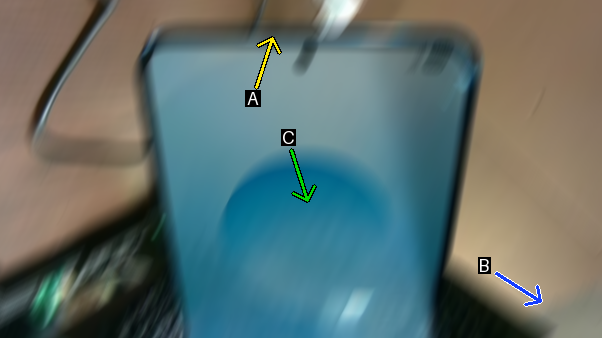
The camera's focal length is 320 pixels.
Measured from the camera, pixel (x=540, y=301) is 78.9cm away.
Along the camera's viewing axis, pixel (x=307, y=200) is 7.8cm out.
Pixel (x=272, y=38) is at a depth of 6.7cm.
